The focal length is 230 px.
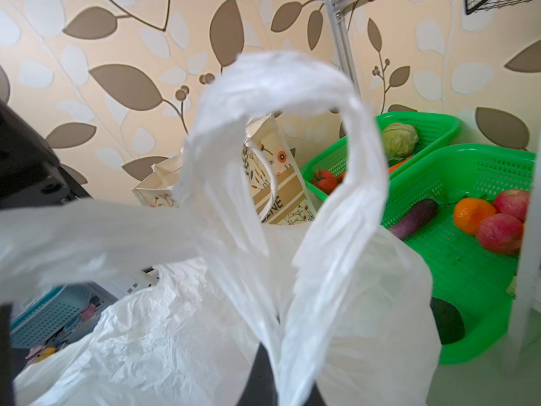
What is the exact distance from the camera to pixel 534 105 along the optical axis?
392 mm

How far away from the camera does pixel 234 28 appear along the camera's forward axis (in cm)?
61.7

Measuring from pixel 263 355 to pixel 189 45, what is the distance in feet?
2.33

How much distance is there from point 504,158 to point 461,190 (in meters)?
0.09

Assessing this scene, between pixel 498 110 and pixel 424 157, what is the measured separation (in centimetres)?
17.4

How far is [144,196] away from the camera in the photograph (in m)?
0.47

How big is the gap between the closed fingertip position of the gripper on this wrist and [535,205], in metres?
0.18

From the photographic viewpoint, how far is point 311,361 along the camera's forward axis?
6.7 centimetres

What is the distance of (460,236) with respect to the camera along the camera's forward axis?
1.332ft

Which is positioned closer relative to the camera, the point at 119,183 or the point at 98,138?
the point at 98,138

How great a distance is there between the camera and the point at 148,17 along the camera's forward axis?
0.55 m

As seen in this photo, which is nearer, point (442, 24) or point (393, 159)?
point (442, 24)

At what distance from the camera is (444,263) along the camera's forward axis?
1.269ft

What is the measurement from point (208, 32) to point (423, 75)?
56.4cm

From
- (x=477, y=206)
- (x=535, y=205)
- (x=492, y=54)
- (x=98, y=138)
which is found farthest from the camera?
(x=98, y=138)

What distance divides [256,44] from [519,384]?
0.81 m

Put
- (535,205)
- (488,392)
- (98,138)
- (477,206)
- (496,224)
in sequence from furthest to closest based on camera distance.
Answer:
1. (98,138)
2. (477,206)
3. (496,224)
4. (488,392)
5. (535,205)

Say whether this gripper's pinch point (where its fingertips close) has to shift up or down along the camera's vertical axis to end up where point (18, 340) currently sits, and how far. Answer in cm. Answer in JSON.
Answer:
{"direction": "down", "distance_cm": 32.6}

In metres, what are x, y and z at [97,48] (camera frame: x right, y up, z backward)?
(-0.403, 0.338, -0.542)

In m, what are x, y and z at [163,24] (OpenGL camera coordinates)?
(-0.264, 0.413, -0.565)

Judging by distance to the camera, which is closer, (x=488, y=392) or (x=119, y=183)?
(x=488, y=392)

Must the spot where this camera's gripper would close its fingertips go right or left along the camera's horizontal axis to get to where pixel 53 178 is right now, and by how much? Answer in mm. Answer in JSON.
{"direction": "left", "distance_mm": 107}

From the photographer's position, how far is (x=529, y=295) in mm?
179

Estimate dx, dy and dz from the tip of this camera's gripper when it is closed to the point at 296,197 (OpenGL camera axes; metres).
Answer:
(0.064, 0.062, -0.484)

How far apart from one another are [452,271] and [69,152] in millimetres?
874

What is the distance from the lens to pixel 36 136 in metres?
0.11

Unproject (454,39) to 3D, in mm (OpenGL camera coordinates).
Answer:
(383, 319, -447)
